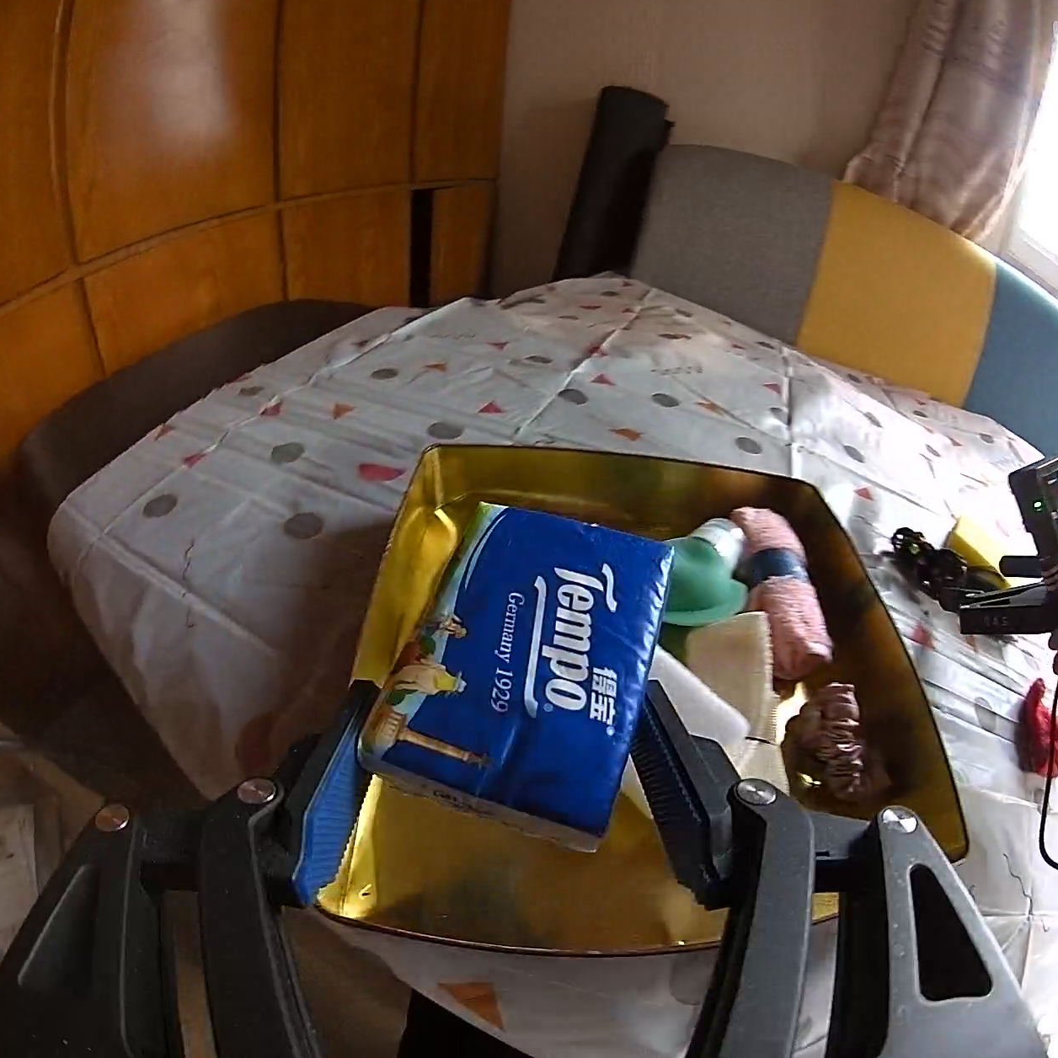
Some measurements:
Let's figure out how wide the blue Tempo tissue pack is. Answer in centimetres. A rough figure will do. About 5 cm
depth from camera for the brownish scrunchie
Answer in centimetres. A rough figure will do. About 21 cm
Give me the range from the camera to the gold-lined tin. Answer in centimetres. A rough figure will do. About 23 cm
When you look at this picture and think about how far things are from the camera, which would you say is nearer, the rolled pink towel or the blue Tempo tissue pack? The blue Tempo tissue pack
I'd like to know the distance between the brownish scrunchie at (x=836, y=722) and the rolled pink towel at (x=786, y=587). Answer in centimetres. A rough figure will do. About 8 cm
